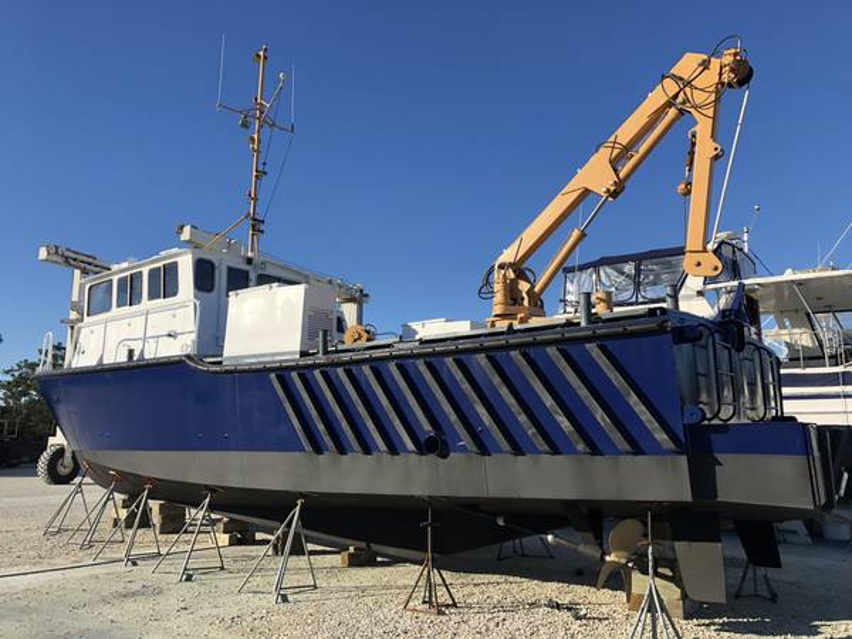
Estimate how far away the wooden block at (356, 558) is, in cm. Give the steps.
Endpoints: (340, 558), (376, 556)
Actual size ~ 39.0 cm
Apparent size = sqrt((376 - 340)**2 + (558 - 556)**2) = 36 px
Focal length ~ 660 px
Depth = focal length * actual size / apparent size = 660 * 39.0 / 36 = 715.0 cm
